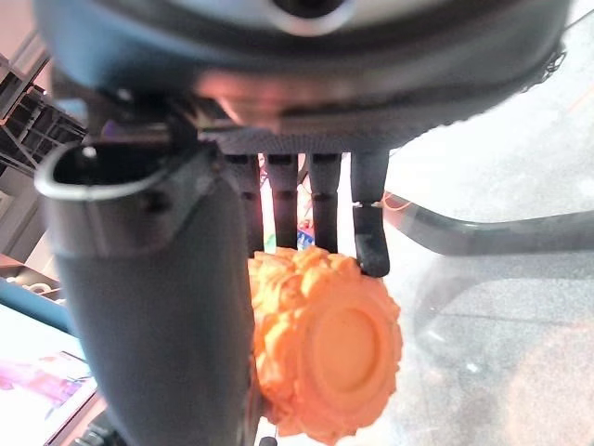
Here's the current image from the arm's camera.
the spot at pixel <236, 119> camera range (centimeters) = 8.5
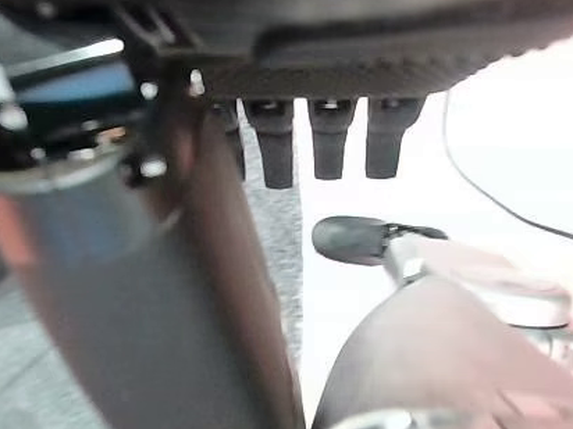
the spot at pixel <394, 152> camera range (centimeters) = 13.6
